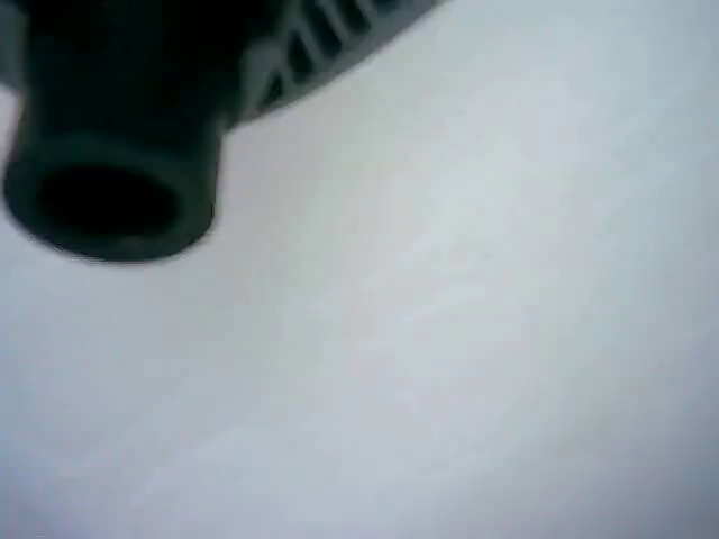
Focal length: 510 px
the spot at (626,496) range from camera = 21.4 cm
